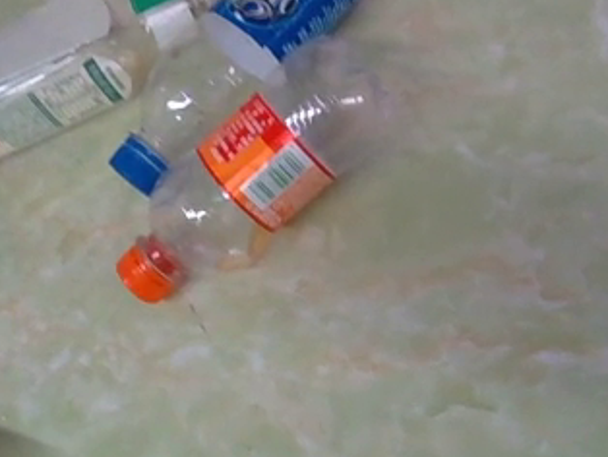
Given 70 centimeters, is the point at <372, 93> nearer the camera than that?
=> Yes
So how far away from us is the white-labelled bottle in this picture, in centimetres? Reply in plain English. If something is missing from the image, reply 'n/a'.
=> From the lens, the white-labelled bottle is about 41.5 centimeters away.
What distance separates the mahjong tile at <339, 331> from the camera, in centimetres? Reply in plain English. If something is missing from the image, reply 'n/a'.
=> n/a
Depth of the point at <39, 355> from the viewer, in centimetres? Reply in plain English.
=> The point at <39, 355> is at a depth of 39.9 centimeters.
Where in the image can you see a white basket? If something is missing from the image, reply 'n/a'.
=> n/a
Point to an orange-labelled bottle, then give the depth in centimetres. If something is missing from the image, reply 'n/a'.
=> <264, 163>, 34.2 centimeters
